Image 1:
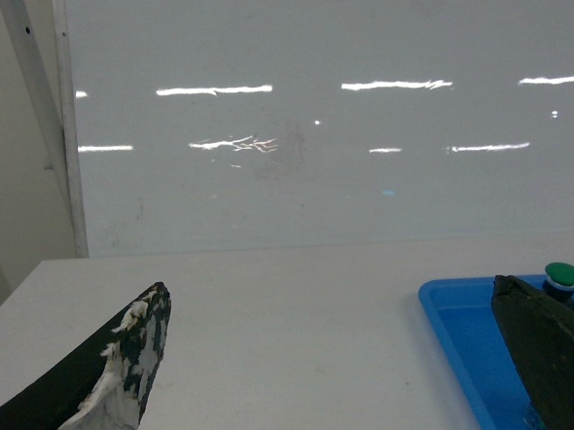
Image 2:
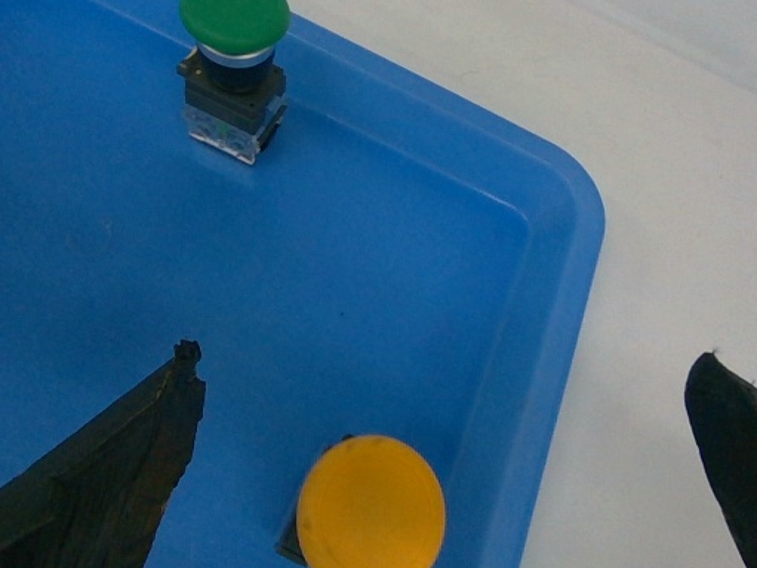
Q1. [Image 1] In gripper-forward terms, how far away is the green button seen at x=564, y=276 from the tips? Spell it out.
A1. two hundred fifty-nine millimetres

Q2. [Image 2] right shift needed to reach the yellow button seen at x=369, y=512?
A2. nope

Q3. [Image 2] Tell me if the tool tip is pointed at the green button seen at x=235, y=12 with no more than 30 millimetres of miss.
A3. nope

